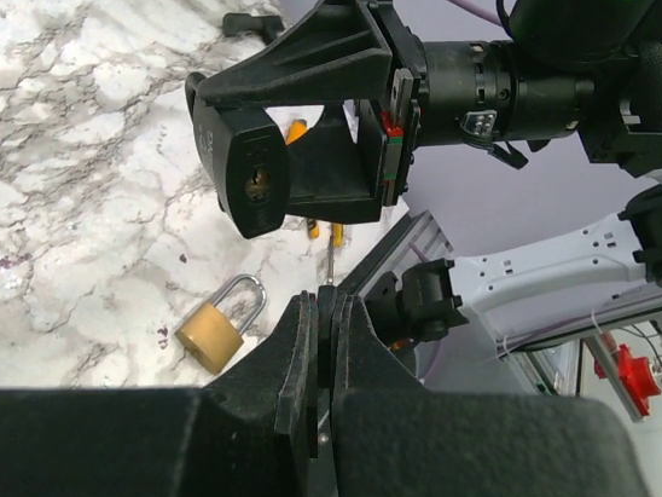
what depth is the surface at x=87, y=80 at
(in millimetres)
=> 481 millimetres.
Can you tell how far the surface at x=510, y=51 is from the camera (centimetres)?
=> 24.7 centimetres.
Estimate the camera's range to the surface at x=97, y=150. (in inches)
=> 18.1 inches.
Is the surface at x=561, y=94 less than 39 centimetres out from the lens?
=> Yes.
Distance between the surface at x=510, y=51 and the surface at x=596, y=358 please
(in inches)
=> 51.3 inches.
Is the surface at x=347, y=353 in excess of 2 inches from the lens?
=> Yes.
